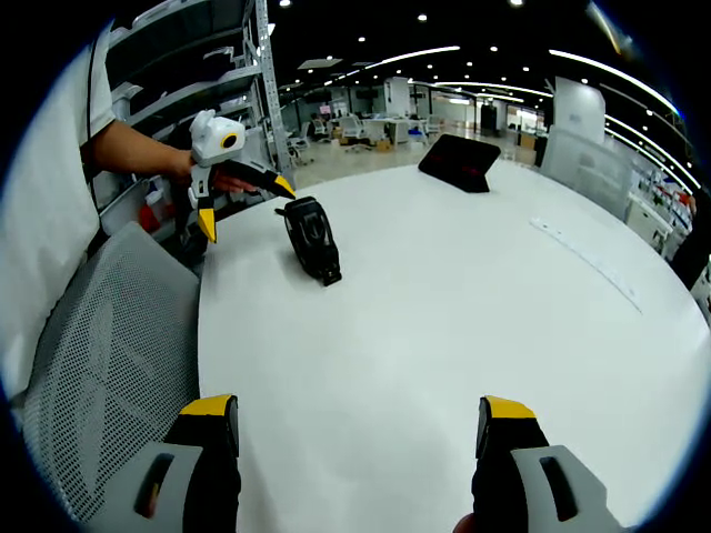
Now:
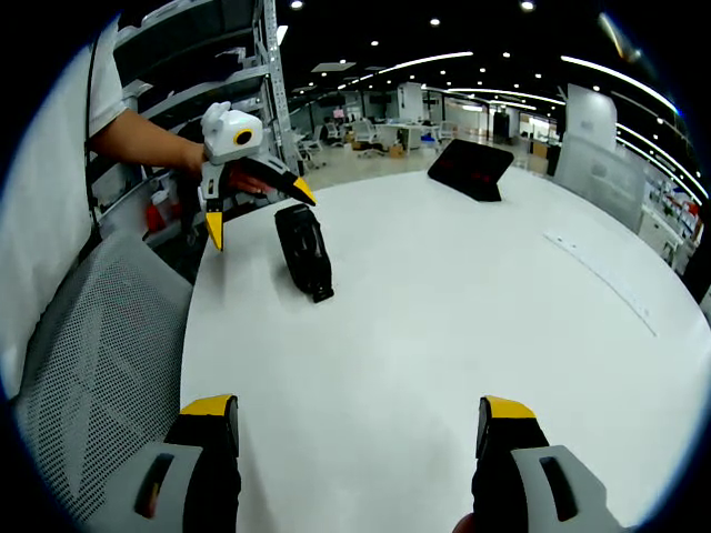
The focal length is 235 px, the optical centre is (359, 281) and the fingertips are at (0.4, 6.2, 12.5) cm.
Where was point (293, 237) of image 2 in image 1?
[304, 225]
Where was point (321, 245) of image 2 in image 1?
[329, 234]
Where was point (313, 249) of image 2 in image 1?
[323, 237]
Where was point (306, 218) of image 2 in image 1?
[315, 208]
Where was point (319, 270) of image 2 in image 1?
[327, 257]
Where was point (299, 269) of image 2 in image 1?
[308, 256]
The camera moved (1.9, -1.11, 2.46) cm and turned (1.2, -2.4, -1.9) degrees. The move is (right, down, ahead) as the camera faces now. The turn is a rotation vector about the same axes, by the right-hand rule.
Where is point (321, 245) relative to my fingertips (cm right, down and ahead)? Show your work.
Match in image 1: (329, 234)
Lens distortion: small
Corrected for the turn = (329, 234) rotated by (-1.2, 2.4, 1.9) degrees = (341, 238)
Disparity in x = 341 - 321 = 20 px
Pixels from centre = 341 - 359 = -18 px
Depth = (focal length × move right - pixels from centre × move ahead) / disparity = (235 × 1.9 - (-18) × 2.46) / 20 = (446.5 - (-44.28)) / 20 = 490.78 / 20 = 24.5 cm
Right of the camera = (x - centre x) × depth / focal length = (321 - 359) × 24.5 / 235 = -4.0 cm
Down from the camera = (y - centre y) × depth / focal length = (245 - 281) × 24.5 / 235 = -3.8 cm
Offset = (right, down, depth) - fingertips = (-4.0, -3.8, 24.5) - (0.4, 6.2, 12.5) = (-4.4, -10.0, 12.0) cm
Between the fingers? no
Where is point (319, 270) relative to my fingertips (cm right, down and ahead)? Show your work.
Match in image 1: (327, 257)
Lens distortion: small
Corrected for the turn = (327, 257) rotated by (-1.2, 2.4, 1.9) degrees = (338, 261)
Disparity in x = 338 - 319 = 19 px
Pixels from centre = 338 - 359 = -21 px
Depth = (focal length × move right - pixels from centre × move ahead) / disparity = (235 × 1.9 - (-21) × 2.46) / 19 = (446.5 - (-51.66)) / 19 = 498.16 / 19 = 26.2 cm
Right of the camera = (x - centre x) × depth / focal length = (319 - 359) × 26.2 / 235 = -4.5 cm
Down from the camera = (y - centre y) × depth / focal length = (270 - 281) × 26.2 / 235 = -1.2 cm
Offset = (right, down, depth) - fingertips = (-4.5, -1.2, 26.2) - (0.4, 6.2, 12.5) = (-4.9, -7.4, 13.7) cm
Between the fingers? no
